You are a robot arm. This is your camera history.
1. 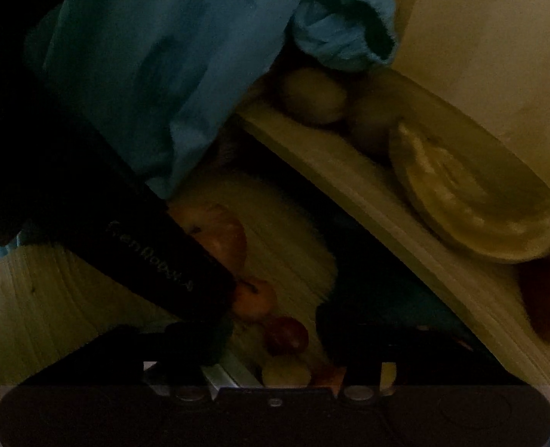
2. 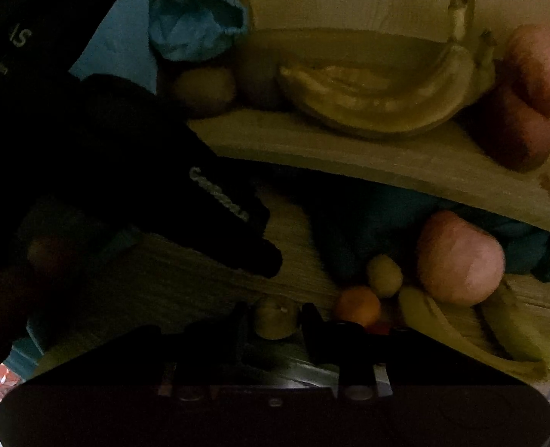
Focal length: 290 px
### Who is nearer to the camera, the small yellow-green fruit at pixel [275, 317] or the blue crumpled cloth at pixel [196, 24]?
the small yellow-green fruit

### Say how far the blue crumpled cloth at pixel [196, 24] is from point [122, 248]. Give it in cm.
21.7 cm

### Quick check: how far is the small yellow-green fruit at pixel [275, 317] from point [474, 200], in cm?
15.0 cm

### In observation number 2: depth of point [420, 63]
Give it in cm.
18.8 cm

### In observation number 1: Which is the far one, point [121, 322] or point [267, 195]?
point [267, 195]

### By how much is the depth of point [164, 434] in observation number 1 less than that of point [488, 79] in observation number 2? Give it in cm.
10.2 cm

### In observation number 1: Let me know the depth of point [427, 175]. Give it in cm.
16.3 cm

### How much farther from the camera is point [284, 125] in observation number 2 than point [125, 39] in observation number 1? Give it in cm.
7.9 cm

